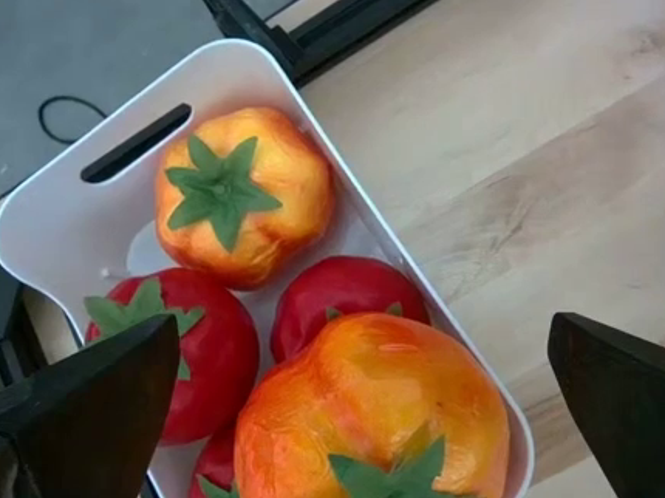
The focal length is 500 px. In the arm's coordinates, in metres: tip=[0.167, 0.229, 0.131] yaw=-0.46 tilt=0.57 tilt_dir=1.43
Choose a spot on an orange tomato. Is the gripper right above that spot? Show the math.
Orange tomato: pixel (384, 384)
Going straight down, the gripper lands at: (378, 341)
Offset right in the image ~ 0.002 m
Offset up in the image ~ -0.011 m
Image right, in the arm's axes = (cos(yaw), sin(yaw)) = (cos(-0.46), sin(-0.46)) = (0.896, -0.444)
Image up, in the arm's axes = (-sin(yaw), cos(yaw)) = (0.444, 0.896)
Move = offset right * image right + offset up * image up = 0.002 * (0.896, -0.444) + (-0.011) * (0.444, 0.896) = (-0.003, -0.011) m
New position = tip + move = (0.167, 0.229) + (-0.003, -0.011) = (0.164, 0.218) m
Distance to move = sqrt((-0.003)**2 + (-0.011)**2) = 0.011 m
Lined up (within 0.02 m)? 0.011 < 0.02, so yes
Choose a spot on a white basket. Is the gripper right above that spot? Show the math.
White basket: pixel (75, 231)
Going straight down, the gripper lands at: (378, 341)
Offset right in the image ~ -0.143 m
Offset up in the image ~ 0.052 m
Image right, in the arm's axes = (cos(yaw), sin(yaw)) = (cos(-0.46), sin(-0.46)) = (0.896, -0.444)
Image up, in the arm's axes = (-sin(yaw), cos(yaw)) = (0.444, 0.896)
Move = offset right * image right + offset up * image up = -0.143 * (0.896, -0.444) + 0.052 * (0.444, 0.896) = (-0.105, 0.110) m
New position = tip + move = (0.167, 0.229) + (-0.105, 0.110) = (0.062, 0.339) m
Distance to move = sqrt((-0.105)**2 + 0.110**2) = 0.152 m
Lined up (within 0.02 m)? 0.152 >= 0.02, so no
